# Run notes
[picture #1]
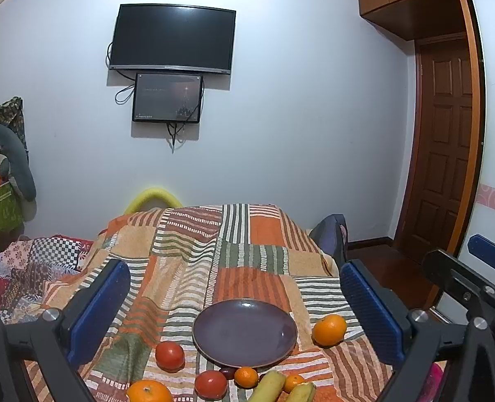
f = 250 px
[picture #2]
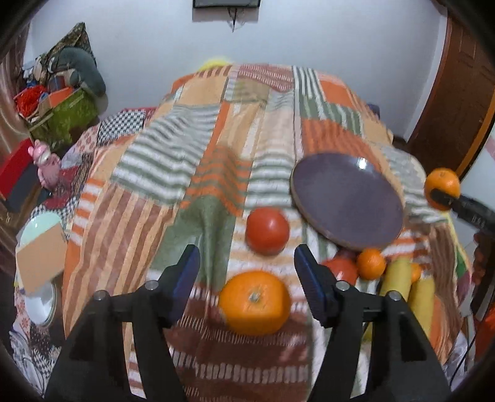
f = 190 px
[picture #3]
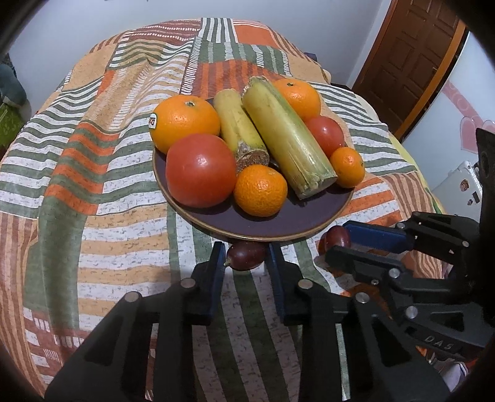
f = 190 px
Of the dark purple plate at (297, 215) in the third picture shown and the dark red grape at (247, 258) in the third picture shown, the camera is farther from the dark purple plate.
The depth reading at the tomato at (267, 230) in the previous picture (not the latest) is 18.8 centimeters.
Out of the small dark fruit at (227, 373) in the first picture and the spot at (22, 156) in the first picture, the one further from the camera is the spot at (22, 156) in the first picture.
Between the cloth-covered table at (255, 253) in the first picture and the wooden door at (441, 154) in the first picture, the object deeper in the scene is the wooden door.
